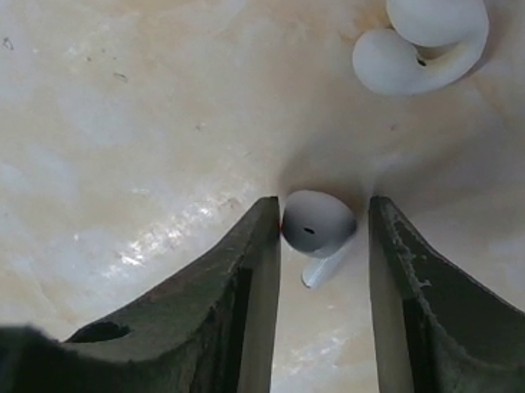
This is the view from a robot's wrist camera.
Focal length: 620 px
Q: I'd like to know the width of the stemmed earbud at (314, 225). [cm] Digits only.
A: 1.7
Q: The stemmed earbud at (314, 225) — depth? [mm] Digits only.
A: 149
